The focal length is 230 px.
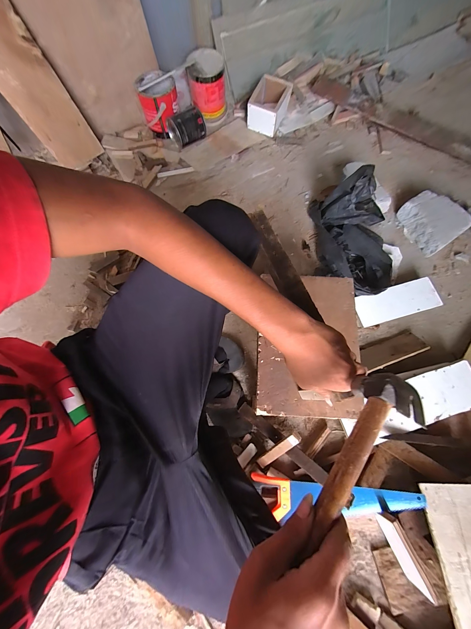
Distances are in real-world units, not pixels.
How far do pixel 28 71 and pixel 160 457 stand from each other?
117.9cm

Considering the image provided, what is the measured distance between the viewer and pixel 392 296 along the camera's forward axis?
0.760 metres

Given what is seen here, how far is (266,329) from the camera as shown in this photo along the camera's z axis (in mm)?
275

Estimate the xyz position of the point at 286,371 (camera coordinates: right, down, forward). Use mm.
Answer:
(110, 122, 508)

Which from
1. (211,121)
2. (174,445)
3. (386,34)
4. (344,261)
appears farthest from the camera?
(386,34)

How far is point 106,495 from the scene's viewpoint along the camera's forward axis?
0.339 metres

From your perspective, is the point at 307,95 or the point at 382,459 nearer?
the point at 382,459

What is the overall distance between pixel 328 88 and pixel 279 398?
4.436 feet

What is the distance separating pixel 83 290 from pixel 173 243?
0.750 m

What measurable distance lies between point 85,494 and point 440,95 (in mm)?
1824

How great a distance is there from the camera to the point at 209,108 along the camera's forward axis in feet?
3.312

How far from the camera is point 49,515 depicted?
0.244m

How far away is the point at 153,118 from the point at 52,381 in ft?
3.532

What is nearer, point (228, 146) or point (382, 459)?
point (382, 459)

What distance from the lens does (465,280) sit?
80.5 centimetres

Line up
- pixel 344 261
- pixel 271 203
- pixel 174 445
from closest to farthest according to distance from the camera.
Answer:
pixel 174 445 → pixel 344 261 → pixel 271 203

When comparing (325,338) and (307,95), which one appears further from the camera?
(307,95)

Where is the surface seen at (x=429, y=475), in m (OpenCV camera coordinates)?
(0.473, 0.393, 0.573)

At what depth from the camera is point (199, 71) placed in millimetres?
920

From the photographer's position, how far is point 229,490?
1.649 ft

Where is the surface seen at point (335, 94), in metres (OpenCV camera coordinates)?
(0.442, -0.977, 1.042)

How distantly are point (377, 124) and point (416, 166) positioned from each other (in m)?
0.239

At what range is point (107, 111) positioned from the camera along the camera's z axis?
946 mm
